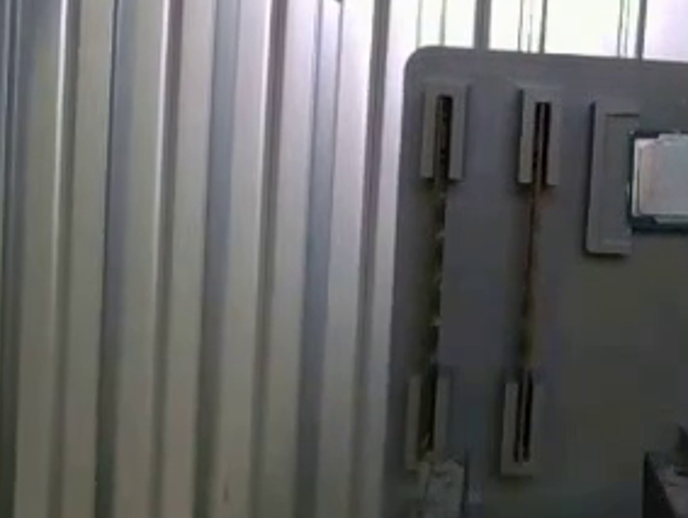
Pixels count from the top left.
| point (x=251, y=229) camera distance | 0.39 m. |
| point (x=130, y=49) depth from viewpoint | 0.38 m. |
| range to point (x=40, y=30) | 0.38 m. |
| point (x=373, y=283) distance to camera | 0.38 m. |
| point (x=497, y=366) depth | 0.38 m. |
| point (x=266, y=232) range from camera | 0.39 m. |
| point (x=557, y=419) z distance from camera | 0.38 m. |
